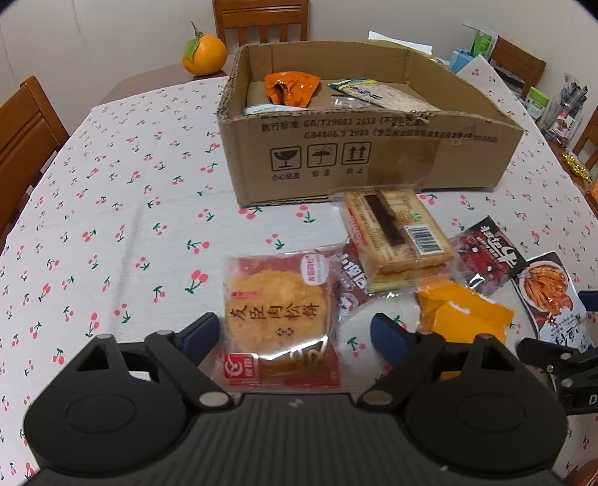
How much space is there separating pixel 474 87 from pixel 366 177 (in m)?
0.187

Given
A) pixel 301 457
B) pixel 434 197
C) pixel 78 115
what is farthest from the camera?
pixel 78 115

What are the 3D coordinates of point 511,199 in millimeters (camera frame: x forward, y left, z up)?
(227, -230, 55)

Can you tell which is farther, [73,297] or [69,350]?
[73,297]

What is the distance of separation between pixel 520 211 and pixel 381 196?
17.3 cm

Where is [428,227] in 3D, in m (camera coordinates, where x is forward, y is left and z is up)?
(0.165, -0.086, 0.015)

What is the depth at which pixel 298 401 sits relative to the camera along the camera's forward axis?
59 mm

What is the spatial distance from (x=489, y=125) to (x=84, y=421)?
0.885 feet

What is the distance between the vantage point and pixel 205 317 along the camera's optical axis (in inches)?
5.36

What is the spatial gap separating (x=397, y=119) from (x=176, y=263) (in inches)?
7.02

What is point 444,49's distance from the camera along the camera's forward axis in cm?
99.0

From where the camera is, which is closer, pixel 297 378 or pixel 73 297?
pixel 297 378

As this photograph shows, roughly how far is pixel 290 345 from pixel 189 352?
48 mm

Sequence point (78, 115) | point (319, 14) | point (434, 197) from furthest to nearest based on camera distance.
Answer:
1. point (78, 115)
2. point (319, 14)
3. point (434, 197)

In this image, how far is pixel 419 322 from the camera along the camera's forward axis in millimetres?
157

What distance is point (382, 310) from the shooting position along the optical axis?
16.2 cm

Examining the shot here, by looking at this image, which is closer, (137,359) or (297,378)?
(137,359)

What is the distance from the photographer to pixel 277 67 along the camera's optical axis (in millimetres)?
327

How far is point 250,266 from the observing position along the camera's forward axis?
0.515 feet

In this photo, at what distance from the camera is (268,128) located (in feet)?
0.509

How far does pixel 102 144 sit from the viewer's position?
0.284m

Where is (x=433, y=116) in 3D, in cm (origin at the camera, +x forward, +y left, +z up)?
(15.6, -9.3, 9.1)

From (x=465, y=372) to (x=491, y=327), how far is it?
0.088m
